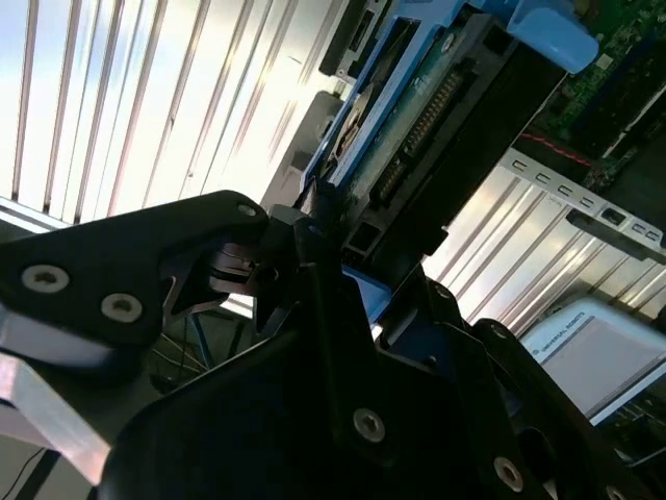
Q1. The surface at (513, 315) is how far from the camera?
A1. 60.1 cm.

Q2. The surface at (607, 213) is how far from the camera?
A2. 32.6 cm.

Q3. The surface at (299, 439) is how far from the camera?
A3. 6.7 cm.

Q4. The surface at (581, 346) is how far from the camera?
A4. 58.0 cm.

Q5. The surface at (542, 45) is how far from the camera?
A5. 9.5 cm.

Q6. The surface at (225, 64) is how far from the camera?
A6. 44.2 cm.

